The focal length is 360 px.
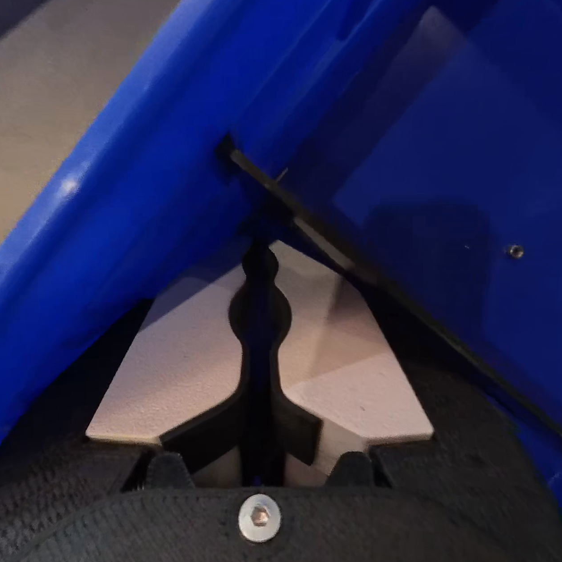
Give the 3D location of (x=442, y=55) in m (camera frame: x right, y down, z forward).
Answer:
(0.062, -0.088, 0.141)

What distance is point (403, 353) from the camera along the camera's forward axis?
82mm

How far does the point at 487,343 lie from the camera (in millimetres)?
161

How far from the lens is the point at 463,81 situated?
0.468 ft

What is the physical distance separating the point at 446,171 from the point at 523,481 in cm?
12.0

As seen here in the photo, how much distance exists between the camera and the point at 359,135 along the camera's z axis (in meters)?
0.143

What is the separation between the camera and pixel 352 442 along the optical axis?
0.214 feet

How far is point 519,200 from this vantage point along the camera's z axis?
0.152 metres

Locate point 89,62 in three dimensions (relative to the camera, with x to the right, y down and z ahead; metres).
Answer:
(-0.074, -0.084, 0.132)

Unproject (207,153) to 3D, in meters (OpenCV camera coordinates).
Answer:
(-0.015, -0.026, 0.071)

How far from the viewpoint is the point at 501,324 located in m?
0.160

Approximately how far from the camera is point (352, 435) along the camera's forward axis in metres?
0.065

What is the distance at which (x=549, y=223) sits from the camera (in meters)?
0.154

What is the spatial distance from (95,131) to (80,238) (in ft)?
0.054
